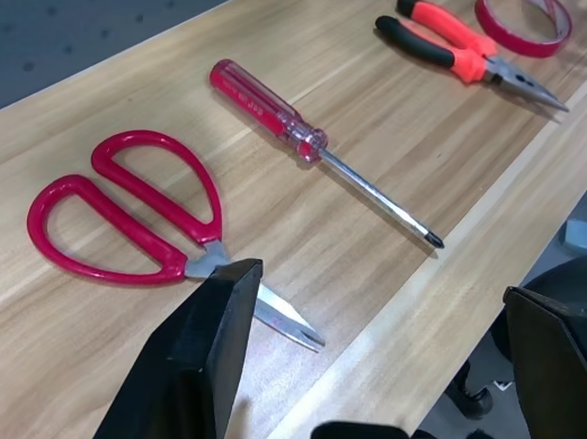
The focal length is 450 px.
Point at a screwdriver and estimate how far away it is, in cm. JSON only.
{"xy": [230, 78], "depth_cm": 27.2}
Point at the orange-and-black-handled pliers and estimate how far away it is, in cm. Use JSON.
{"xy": [470, 56], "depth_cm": 32.6}
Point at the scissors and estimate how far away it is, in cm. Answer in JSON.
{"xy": [275, 312], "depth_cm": 23.1}
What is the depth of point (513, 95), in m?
0.328
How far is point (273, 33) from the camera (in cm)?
32.9
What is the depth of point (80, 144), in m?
0.263
